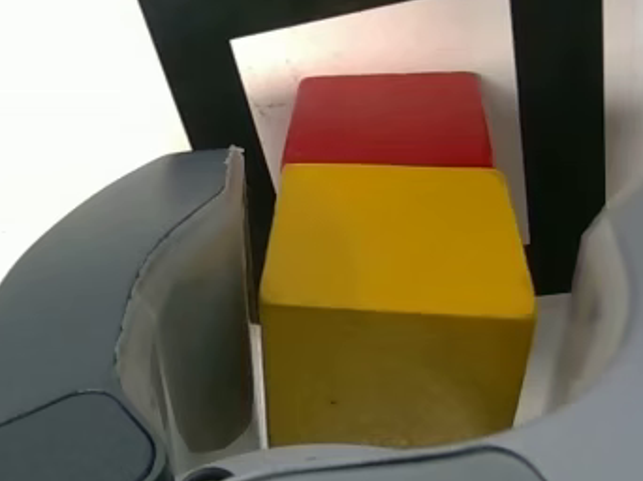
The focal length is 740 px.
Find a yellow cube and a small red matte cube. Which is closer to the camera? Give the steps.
Yellow cube: at (343, 350), depth ≈ 10.9 cm
Small red matte cube: at (380, 119), depth ≈ 14.8 cm
Comparison: 10.9 < 14.8
Closer: yellow cube
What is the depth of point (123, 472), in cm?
6.7
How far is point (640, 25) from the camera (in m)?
0.153
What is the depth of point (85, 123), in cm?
18.9
